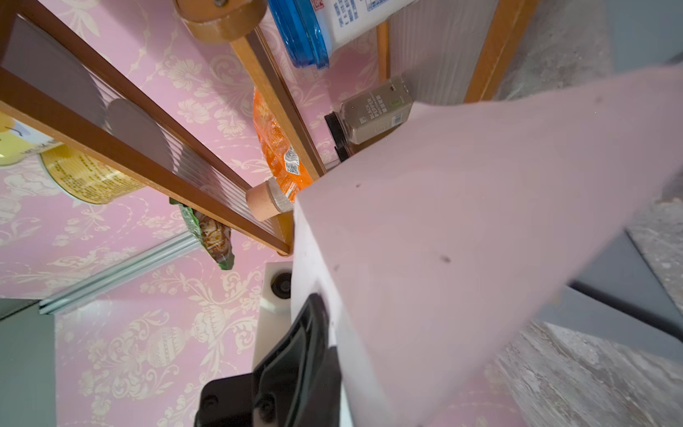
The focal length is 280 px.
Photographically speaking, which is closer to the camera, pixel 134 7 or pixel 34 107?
pixel 34 107

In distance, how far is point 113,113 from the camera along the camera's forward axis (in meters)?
0.24

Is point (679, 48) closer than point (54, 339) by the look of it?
Yes

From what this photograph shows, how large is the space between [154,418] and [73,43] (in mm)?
733

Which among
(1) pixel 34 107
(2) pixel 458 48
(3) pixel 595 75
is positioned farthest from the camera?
(2) pixel 458 48

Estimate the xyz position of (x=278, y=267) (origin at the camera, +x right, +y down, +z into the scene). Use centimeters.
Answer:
(-4.6, 3.7, 21.1)

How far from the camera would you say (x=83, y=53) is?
0.761ft

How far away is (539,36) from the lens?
151mm

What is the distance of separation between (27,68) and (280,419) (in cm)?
24.2

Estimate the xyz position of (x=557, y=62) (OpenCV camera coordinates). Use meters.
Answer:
(0.122, -0.079, 0.147)

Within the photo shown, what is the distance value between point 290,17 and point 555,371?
41.0 centimetres

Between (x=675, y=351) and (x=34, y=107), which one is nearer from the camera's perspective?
(x=675, y=351)

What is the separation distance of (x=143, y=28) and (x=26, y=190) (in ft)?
1.10

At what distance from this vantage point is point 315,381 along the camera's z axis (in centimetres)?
7.8

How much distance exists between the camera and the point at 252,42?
13.8 cm

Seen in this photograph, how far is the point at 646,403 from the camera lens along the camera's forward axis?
0.624ft

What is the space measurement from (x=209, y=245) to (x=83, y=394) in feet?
2.14

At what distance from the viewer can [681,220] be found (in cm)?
12.1

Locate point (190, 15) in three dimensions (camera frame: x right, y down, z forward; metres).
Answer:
(-0.066, -0.081, 0.123)

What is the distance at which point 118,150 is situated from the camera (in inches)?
8.88

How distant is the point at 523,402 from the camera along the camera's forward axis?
45.0 cm

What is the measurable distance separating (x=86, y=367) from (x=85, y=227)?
1.200 feet

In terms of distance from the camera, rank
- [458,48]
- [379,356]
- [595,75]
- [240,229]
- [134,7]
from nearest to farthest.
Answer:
[379,356] → [595,75] → [458,48] → [134,7] → [240,229]
